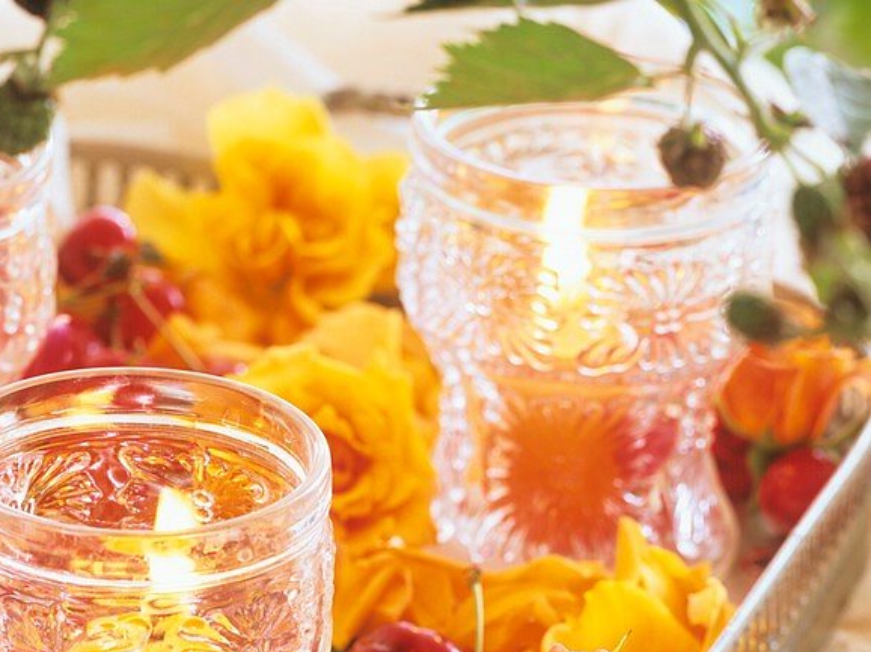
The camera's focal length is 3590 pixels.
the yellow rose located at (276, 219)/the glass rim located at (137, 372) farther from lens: The yellow rose.
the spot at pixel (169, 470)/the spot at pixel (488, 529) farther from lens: The spot at pixel (488, 529).
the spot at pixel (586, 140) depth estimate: 0.841 meters.
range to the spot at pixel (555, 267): 0.786 meters.
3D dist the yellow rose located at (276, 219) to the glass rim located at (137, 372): 0.228 meters.
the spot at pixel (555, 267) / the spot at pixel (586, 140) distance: 0.067 meters.
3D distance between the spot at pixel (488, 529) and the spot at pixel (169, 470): 0.158 meters.
